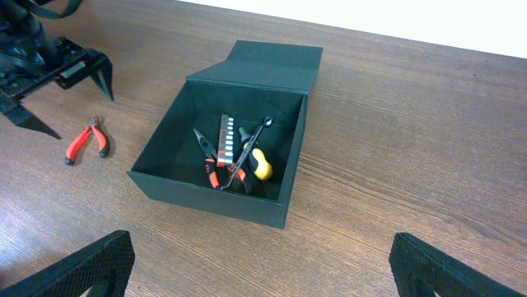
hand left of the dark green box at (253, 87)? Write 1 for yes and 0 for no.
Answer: 0
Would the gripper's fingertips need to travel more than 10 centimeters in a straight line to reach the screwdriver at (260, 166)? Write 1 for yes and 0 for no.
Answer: 1
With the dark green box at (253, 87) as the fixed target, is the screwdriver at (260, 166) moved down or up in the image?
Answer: up
